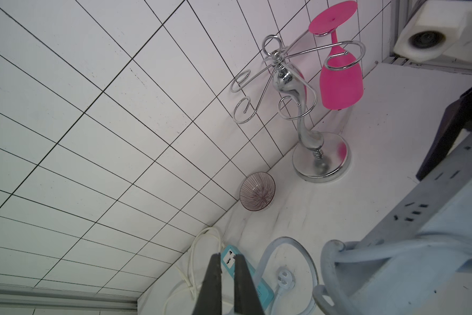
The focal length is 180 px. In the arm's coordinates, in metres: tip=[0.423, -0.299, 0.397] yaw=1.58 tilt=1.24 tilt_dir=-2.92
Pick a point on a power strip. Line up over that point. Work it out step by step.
Power strip: pixel (265, 292)
Going straight down, the gripper lands at: (333, 308)
Error right in the picture ≈ -0.122 m
Error up in the picture ≈ 0.027 m
Picture right, in the arm's axes = (cos(yaw), sin(yaw)) = (cos(1.58), sin(1.58)) = (-0.009, 1.000)
Picture up, in the arm's axes = (-sin(yaw), cos(yaw)) = (-1.000, -0.009)
Move = error right * picture right + error up * picture up = -0.122 * (-0.009, 1.000) + 0.027 * (-1.000, -0.009) = (-0.026, -0.122) m
Goal = tip + move = (0.423, -0.299) + (-0.026, -0.122) = (0.397, -0.421) m
Distance to move = sqrt((-0.026)^2 + (-0.122)^2) = 0.125 m
Lined up before the move (within 0.02 m)? 0.125 >= 0.02, so no
